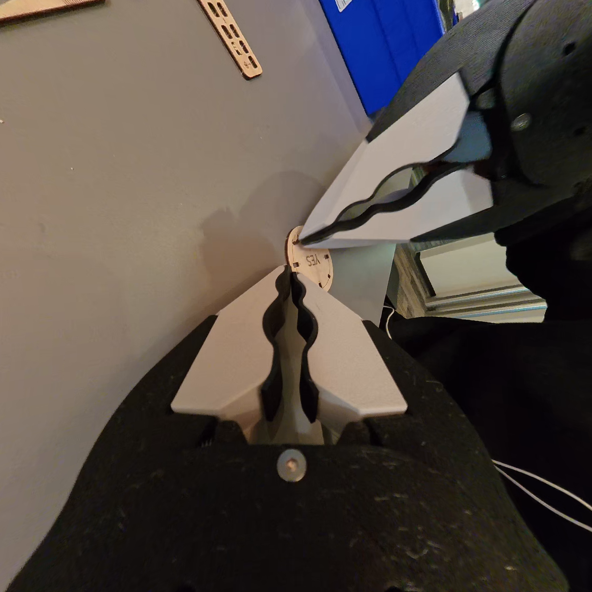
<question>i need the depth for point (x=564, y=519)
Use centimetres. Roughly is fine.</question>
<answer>15 cm</answer>
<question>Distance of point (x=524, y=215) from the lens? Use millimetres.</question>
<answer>124 mm</answer>
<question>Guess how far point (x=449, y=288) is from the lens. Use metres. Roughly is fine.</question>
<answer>2.92 m</answer>
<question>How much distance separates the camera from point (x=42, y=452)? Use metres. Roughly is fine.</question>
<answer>0.07 m</answer>
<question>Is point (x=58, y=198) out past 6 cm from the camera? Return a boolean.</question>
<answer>true</answer>
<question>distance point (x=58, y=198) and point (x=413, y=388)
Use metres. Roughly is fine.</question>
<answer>0.13 m</answer>
